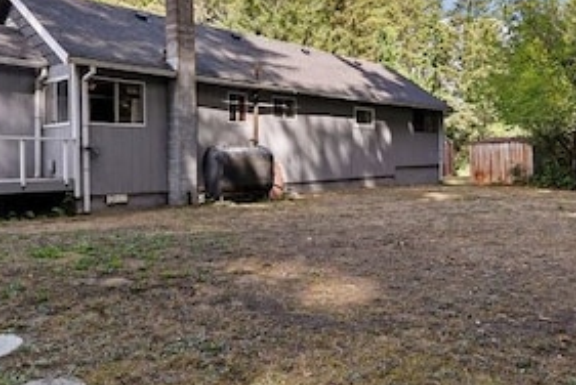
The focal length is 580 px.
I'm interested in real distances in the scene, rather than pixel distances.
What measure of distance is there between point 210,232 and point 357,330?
3893 mm

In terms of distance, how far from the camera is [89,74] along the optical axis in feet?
31.9

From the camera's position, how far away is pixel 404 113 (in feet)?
56.5

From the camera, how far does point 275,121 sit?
13.4 meters

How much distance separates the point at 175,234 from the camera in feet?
22.9

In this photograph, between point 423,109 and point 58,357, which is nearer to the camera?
point 58,357

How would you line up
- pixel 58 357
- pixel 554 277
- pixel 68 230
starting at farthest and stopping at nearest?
pixel 68 230 → pixel 554 277 → pixel 58 357

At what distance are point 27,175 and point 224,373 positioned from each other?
8867mm

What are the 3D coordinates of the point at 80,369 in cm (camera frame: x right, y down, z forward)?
(-101, 86, 303)

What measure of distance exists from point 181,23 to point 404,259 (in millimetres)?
7471

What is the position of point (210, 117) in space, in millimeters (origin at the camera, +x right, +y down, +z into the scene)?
(-1564, -1571, 12072)

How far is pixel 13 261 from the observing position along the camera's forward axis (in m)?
5.44

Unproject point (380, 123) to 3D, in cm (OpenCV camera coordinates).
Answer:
(266, -198, 1630)

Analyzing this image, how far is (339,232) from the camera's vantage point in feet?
23.0

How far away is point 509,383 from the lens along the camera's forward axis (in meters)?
2.75

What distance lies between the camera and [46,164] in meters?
10.7

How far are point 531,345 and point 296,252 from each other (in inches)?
111

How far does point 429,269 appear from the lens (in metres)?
4.99

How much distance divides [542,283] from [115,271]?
3.44 metres

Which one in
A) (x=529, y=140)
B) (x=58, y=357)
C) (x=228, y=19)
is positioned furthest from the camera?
(x=228, y=19)

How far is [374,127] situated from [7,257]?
38.7ft

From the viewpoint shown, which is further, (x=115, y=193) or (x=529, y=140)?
(x=529, y=140)

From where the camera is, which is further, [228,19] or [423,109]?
[228,19]
